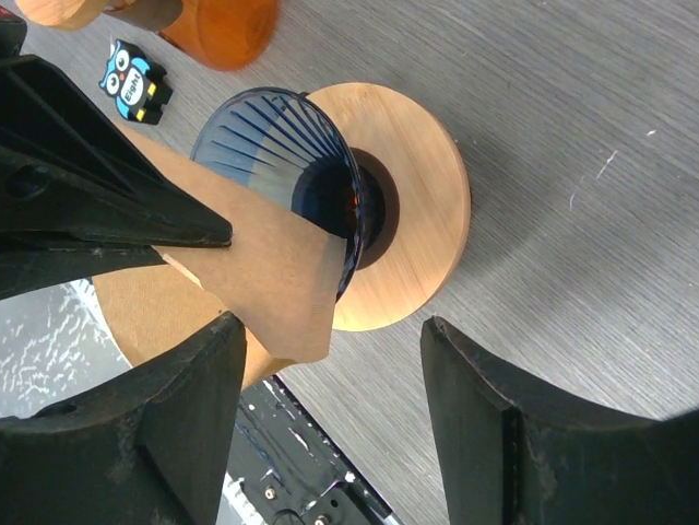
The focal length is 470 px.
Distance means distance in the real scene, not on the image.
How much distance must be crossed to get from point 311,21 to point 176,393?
319 mm

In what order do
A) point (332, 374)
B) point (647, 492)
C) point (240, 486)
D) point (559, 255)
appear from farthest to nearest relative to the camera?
point (240, 486)
point (332, 374)
point (559, 255)
point (647, 492)

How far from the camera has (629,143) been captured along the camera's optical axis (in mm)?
253

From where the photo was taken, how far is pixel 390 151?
0.713ft

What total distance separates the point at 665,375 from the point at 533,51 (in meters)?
0.194

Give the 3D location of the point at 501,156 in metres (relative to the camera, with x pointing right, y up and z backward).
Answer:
(0.091, 0.063, -0.285)

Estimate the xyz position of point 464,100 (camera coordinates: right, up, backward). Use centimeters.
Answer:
(7.1, 10.0, -29.2)

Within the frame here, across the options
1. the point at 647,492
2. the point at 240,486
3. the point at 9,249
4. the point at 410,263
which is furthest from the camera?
the point at 240,486

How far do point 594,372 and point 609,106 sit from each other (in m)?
0.148

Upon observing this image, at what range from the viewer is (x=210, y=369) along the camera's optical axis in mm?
108

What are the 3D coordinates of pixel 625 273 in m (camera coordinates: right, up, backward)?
(0.151, -0.006, -0.260)

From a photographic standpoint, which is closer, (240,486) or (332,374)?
(332,374)

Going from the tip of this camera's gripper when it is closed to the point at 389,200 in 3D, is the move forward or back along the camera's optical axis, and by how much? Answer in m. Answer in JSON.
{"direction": "forward", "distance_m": 0.071}

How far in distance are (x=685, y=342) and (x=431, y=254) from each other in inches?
6.01

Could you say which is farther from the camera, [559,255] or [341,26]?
[341,26]

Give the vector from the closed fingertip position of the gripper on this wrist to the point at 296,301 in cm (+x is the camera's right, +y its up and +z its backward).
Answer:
(-1.3, 0.6, -1.6)

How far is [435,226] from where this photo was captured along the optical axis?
21.0 cm

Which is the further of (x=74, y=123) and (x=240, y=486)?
(x=240, y=486)

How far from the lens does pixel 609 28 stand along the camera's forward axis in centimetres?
25.3

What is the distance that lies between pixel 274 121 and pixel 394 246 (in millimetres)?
77

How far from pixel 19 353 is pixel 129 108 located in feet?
1.197

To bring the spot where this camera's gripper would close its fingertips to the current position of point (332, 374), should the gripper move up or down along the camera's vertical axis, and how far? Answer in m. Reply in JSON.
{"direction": "down", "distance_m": 0.065}

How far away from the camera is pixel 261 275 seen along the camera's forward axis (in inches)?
6.51

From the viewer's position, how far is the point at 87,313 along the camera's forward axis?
49.6 centimetres

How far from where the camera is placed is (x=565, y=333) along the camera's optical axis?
27.7cm

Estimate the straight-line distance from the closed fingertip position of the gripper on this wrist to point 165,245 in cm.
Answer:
5.7

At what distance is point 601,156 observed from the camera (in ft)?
0.854
